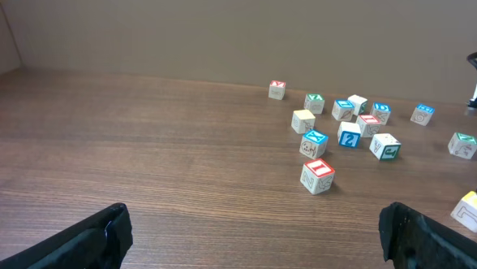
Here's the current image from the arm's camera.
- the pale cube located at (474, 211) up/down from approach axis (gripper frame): down 156 mm
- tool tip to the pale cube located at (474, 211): 338 mm
